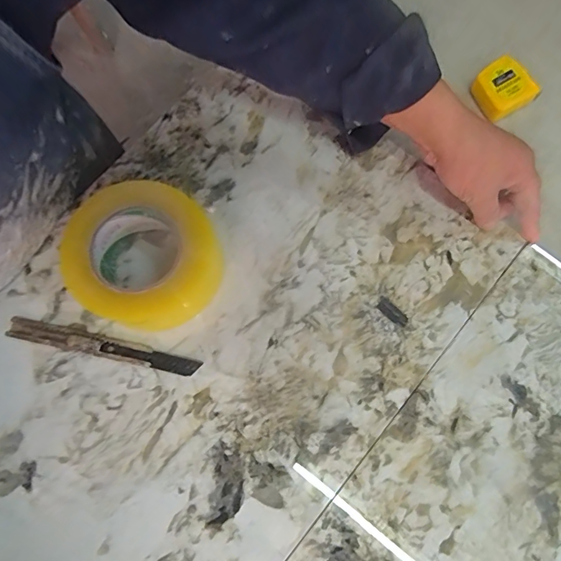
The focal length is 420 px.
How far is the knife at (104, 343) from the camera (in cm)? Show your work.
Edge pixels: (10, 326), (200, 366)
Physical size across the line of sight: about 18.4 cm
Apparent size = sqrt((200 - 10)^2 + (366 - 326)^2) = 194 px
Distance from the camera = focal length * physical size / apparent size = 420 * 18.4 / 194 = 39.8 cm
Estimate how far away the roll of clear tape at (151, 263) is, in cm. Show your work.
Edge pixels: (58, 257), (223, 257)
Physical size across the line of sight: about 15.5 cm
Apparent size = 223 - 58 = 165 px
Distance from the camera = focal length * physical size / apparent size = 420 * 15.5 / 165 = 39.5 cm
